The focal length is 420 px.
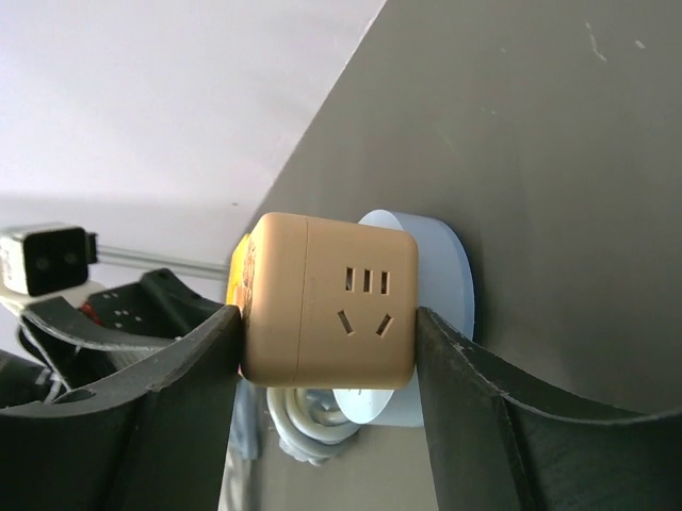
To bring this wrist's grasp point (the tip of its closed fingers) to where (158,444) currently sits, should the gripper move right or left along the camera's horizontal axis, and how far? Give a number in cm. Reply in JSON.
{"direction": "left", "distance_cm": 3.0}

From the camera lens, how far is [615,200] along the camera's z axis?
5.19 inches

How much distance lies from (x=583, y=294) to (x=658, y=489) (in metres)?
0.106

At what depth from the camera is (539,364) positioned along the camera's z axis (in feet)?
0.479

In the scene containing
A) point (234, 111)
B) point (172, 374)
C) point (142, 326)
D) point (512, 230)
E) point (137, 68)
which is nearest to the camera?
point (172, 374)

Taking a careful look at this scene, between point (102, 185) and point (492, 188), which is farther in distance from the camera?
point (102, 185)

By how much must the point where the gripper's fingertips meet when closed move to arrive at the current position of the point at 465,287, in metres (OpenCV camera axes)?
(0.055, -0.008, 0.024)

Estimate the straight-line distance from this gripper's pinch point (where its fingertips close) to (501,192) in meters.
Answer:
0.093

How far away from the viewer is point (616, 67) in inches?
5.53

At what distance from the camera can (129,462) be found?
0.065 m

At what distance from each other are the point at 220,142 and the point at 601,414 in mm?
520

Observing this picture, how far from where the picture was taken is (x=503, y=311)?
16.6 centimetres

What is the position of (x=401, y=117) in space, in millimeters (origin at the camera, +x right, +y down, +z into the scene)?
(40, -94, 278)

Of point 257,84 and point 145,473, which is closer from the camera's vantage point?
point 145,473

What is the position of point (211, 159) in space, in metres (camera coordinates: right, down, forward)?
(-0.172, -0.133, 0.553)

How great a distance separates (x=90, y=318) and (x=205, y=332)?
18.0 centimetres

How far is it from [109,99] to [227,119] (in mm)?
125

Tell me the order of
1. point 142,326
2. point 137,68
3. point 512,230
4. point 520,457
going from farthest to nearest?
point 137,68
point 142,326
point 512,230
point 520,457

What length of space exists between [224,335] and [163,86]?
1.300ft

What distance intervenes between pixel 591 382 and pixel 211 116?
455 millimetres

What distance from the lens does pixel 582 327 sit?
134mm

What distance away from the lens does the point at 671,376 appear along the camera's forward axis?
0.356 ft

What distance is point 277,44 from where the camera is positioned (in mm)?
374

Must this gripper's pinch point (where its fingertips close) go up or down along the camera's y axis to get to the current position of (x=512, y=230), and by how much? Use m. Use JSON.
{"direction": "up", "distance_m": 0.032}

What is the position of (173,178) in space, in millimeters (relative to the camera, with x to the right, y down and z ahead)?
(-244, -117, 604)

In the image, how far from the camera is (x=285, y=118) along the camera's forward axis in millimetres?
471

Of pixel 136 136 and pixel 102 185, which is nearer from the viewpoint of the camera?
pixel 136 136
